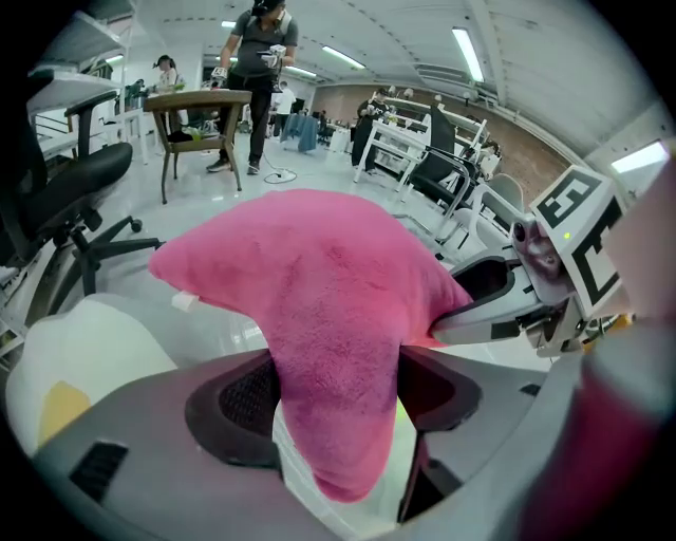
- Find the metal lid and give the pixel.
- I can't see the metal lid here.
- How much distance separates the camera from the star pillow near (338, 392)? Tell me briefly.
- Roughly 63mm.
